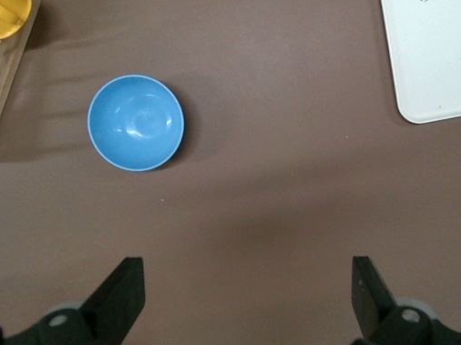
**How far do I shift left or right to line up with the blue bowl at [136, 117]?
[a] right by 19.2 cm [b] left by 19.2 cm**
[b] left by 19.2 cm

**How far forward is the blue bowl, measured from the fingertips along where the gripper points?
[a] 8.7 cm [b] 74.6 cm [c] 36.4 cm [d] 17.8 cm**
[c] 36.4 cm

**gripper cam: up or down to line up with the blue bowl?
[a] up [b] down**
[a] up

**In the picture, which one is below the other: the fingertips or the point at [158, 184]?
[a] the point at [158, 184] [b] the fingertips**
[b] the fingertips

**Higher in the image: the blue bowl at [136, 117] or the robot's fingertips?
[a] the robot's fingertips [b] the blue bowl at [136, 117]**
[b] the blue bowl at [136, 117]

